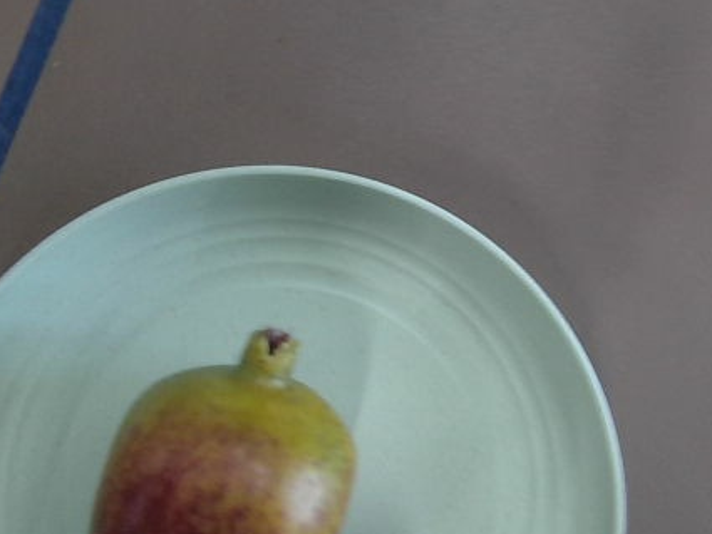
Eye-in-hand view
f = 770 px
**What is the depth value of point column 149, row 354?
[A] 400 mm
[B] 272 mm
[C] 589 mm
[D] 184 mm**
B

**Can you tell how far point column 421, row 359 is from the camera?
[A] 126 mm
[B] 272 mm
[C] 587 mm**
B

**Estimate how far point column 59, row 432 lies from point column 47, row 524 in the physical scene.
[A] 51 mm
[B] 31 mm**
B

